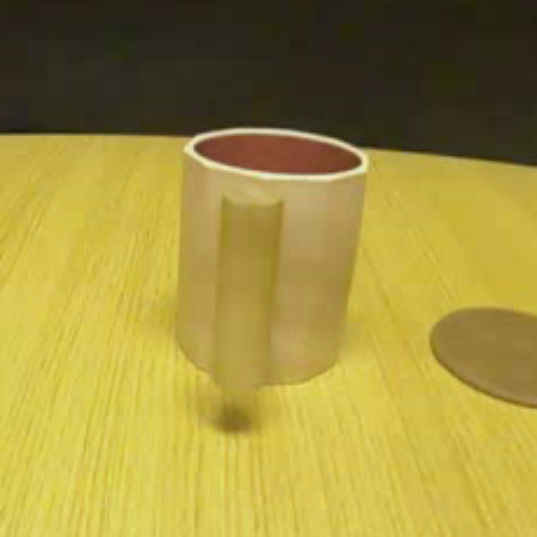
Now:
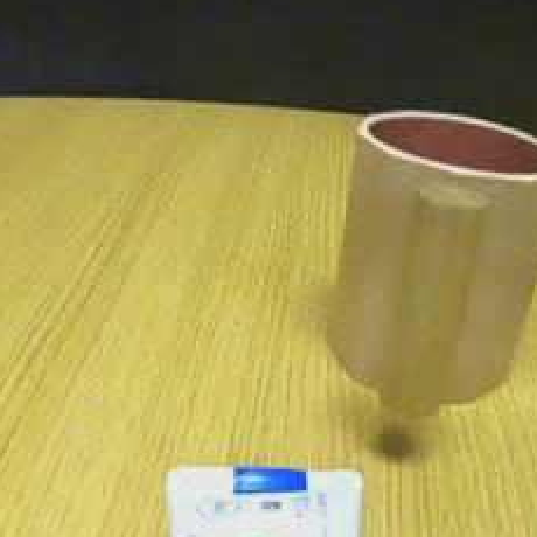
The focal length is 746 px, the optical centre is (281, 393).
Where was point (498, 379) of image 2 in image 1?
[330, 361]
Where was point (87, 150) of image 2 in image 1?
out of view
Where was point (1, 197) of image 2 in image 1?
out of view
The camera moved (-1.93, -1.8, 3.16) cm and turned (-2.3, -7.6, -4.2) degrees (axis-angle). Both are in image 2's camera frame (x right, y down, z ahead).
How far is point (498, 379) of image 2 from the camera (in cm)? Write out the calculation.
Match in image 1: (330, 361)
Lens distortion: too large to triangulate
Estimated depth: about 26.6 cm
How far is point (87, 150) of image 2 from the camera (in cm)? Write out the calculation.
Match in image 1: out of view, so can't triangulate
Estimated depth: about 44.4 cm
